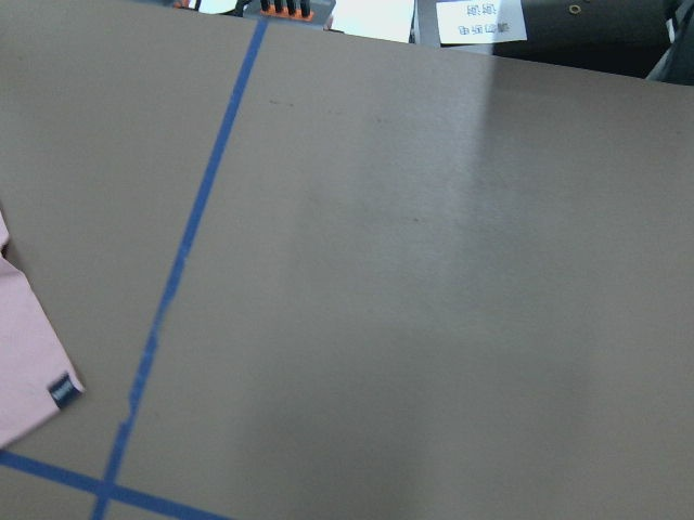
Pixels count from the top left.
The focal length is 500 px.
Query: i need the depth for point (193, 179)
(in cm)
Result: 41.5
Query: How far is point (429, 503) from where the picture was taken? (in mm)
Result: 334
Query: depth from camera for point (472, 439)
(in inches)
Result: 13.5
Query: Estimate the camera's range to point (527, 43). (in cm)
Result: 44.9
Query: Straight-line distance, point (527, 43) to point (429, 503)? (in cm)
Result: 38.9
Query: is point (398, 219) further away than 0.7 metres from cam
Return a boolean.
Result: false
